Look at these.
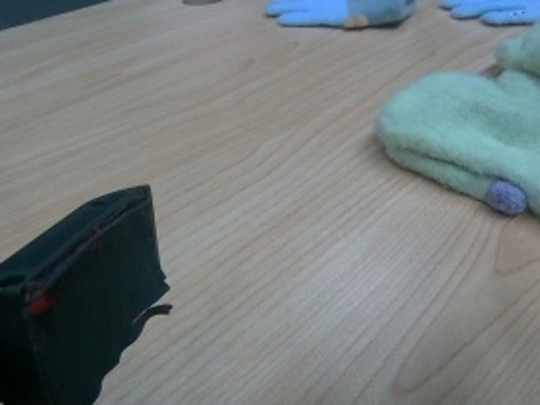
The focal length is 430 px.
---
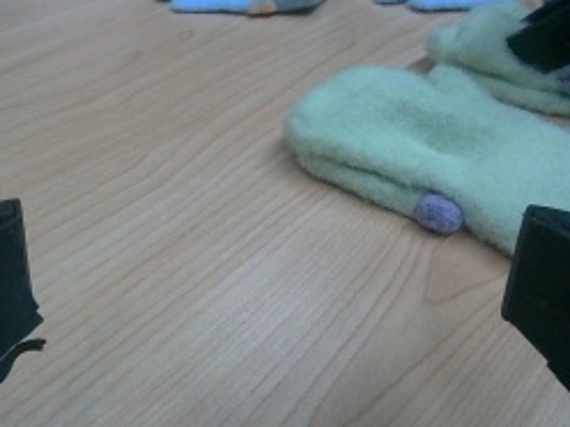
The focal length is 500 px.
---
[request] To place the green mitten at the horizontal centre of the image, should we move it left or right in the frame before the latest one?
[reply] left
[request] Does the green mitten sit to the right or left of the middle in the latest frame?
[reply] right
